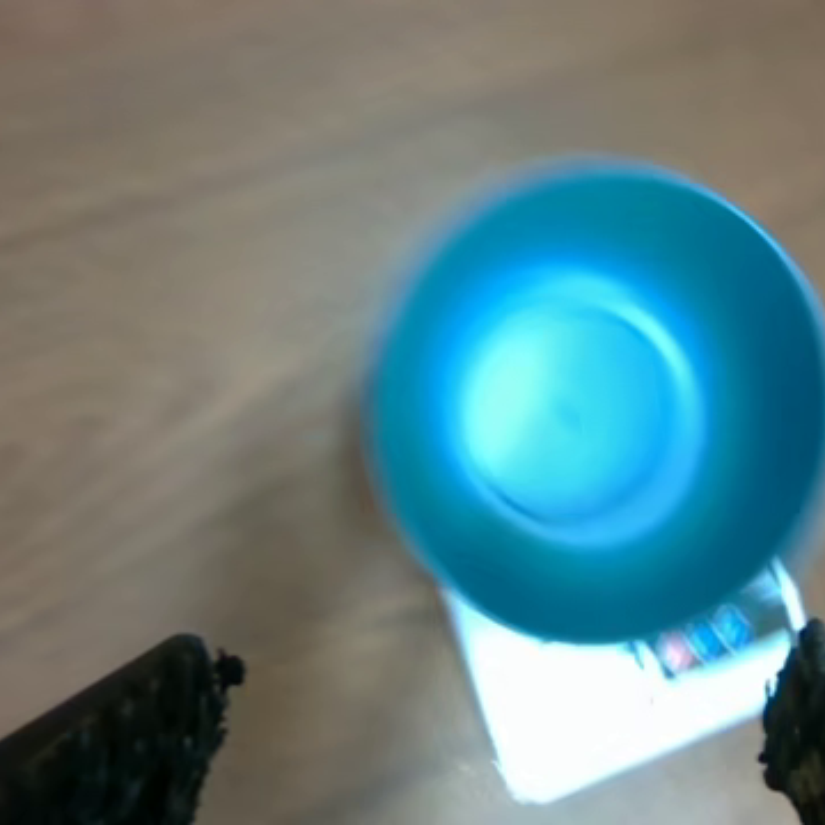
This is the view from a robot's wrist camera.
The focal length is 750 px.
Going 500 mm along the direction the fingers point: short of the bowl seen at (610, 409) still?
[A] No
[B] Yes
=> [A]
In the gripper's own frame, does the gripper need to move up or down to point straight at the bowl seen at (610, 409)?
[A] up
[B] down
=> [B]
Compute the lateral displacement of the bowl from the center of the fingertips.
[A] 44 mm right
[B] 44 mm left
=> [A]
